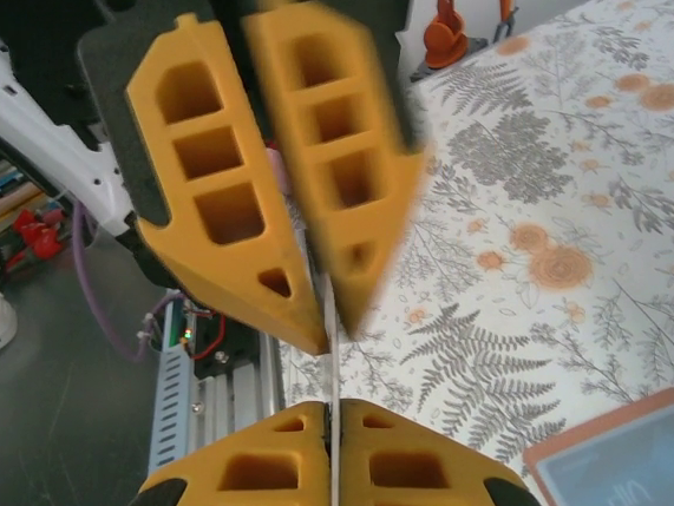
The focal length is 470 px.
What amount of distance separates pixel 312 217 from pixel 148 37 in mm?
45

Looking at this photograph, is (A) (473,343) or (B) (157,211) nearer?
(B) (157,211)

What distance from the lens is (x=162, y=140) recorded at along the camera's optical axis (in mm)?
82

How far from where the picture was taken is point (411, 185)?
0.296 ft

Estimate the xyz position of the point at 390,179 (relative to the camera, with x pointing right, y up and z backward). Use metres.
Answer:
(0.010, 0.014, -0.089)

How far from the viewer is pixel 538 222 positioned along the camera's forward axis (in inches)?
16.34

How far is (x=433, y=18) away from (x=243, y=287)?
696 millimetres

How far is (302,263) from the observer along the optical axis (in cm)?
8.6

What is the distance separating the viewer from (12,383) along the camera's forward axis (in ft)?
1.886

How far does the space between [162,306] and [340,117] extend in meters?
0.508

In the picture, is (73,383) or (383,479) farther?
(73,383)

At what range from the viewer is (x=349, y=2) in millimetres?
90

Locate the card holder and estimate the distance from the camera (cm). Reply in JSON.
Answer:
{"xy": [632, 468], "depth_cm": 26.7}

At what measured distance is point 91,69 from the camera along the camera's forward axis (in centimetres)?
8.2

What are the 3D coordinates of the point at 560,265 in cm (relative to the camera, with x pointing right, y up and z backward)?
(18.2, -1.1, -38.0)

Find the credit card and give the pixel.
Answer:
(334,381)

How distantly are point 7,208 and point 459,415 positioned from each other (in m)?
0.974

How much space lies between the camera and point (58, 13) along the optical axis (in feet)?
0.320

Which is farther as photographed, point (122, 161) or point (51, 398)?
point (51, 398)
